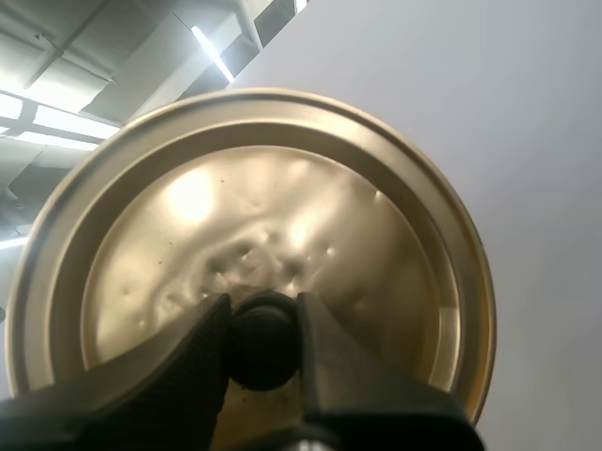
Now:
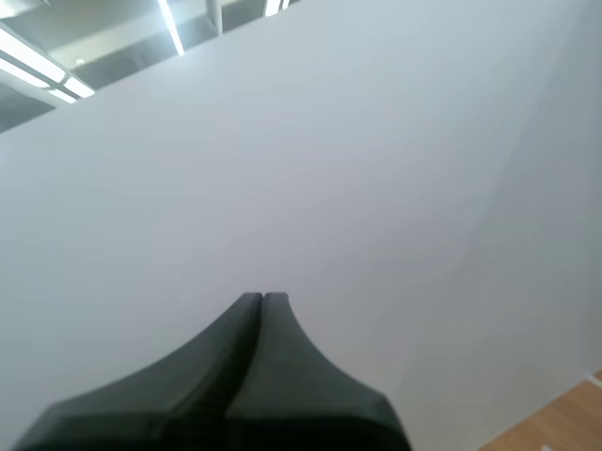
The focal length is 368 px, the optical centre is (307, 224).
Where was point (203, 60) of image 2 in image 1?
[264, 74]
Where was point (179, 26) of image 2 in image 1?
[222, 54]
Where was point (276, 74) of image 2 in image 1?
[352, 58]
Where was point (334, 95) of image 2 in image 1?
[432, 56]
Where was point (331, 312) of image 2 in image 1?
[503, 328]
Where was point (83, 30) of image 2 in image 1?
[146, 91]
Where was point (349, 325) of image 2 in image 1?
[531, 339]
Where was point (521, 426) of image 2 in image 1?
out of view
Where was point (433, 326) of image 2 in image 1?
out of view
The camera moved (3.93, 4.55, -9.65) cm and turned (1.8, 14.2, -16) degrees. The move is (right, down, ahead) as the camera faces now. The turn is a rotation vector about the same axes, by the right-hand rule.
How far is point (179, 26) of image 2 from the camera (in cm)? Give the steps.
In image 1: (222, 54)
Lens distortion: small
Corrected for the turn = (222, 54) rotated by (-1.8, -14.2, 16) degrees = (176, 25)
Disparity in x = 176 - 179 = -3 px, too small to triangulate
Estimated depth: about 216.0 cm
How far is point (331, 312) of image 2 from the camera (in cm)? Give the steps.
In image 1: (503, 328)
Lens distortion: small
Corrected for the turn = (503, 328) rotated by (-1.8, -14.2, 16) degrees = (366, 366)
Disparity in y = 366 - 312 = 54 px
Pixels from centre = 366 - 224 = 142 px
Depth = (focal length * move down - pixels from centre * move ahead) / disparity = (368 * 4.55 - 142 * (-9.65)) / 54 = (1674.4 - (-1370.3)) / 54 = 3044.7 / 54 = 56.4 cm
